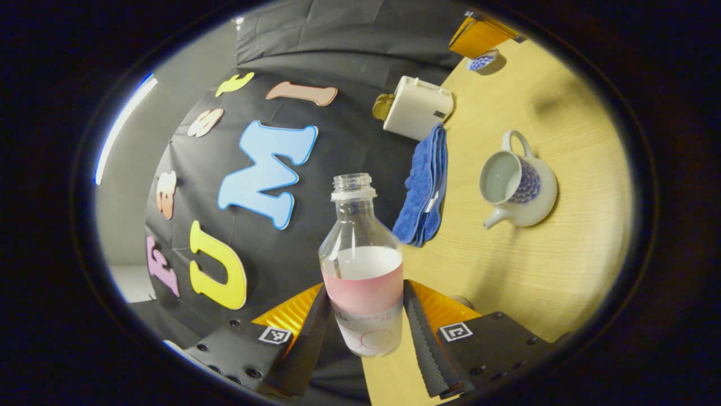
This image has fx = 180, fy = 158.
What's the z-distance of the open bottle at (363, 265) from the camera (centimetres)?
10.4 cm
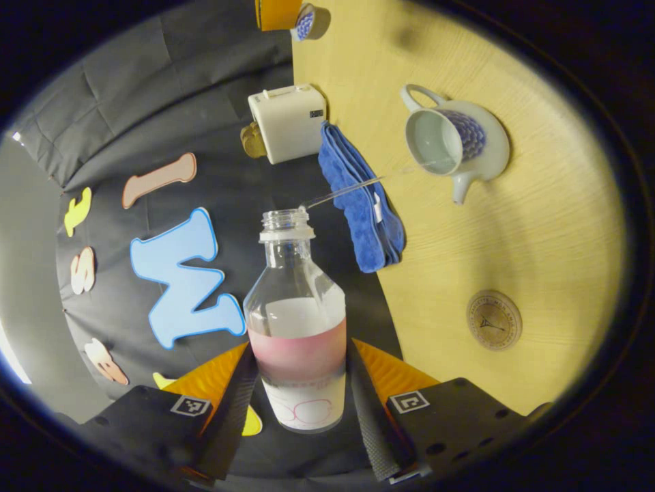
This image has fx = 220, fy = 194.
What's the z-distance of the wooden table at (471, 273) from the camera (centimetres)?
27.1 cm
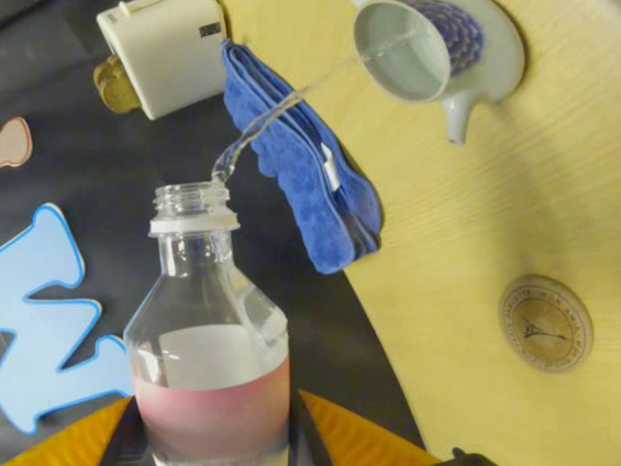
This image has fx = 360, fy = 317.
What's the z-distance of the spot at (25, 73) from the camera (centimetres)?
50.9 cm
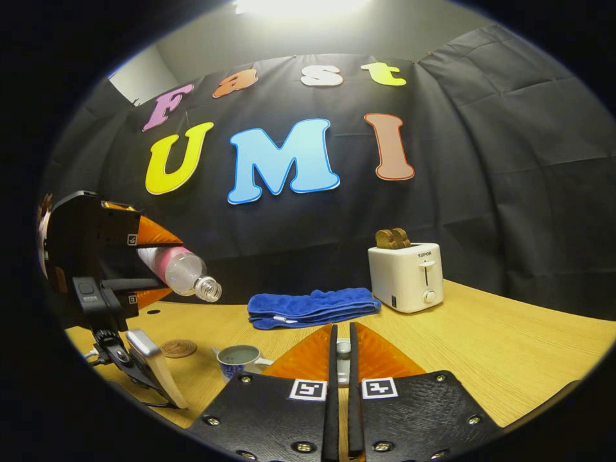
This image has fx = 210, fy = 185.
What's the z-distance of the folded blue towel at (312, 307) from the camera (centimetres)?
48.3 cm
